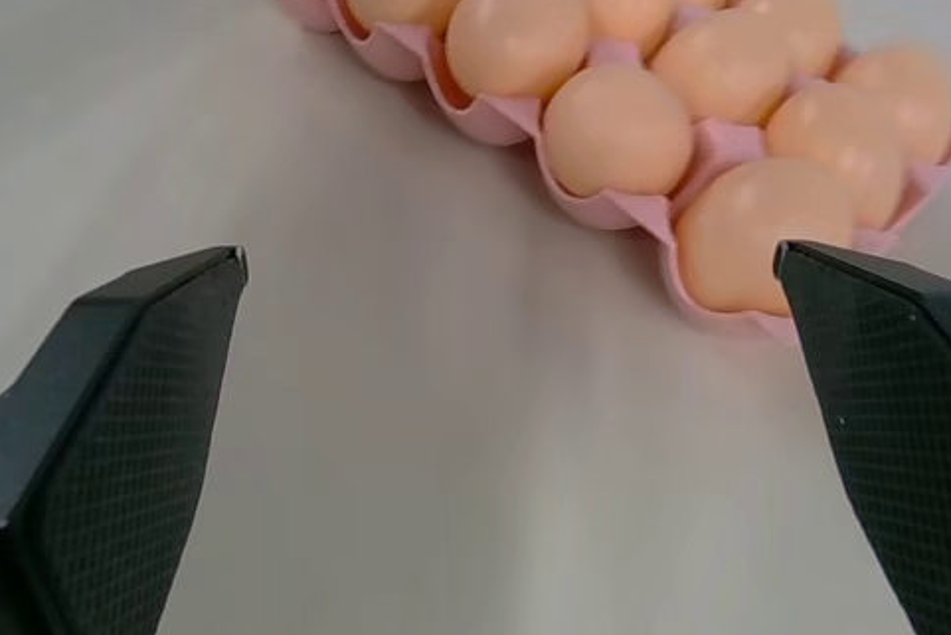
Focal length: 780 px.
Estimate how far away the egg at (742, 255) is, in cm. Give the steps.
Physical span ≈ 4.5 cm
Edges: (697, 302), (828, 170)
Span in pixels = √((828 − 697)² + (302 − 170)²) = 186 px
Depth = focal length × physical span / span in pixels = 780 × 4.5 / 186 = 18.9 cm
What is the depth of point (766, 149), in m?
0.208
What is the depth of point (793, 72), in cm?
23.4
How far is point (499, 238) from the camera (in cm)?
22.6
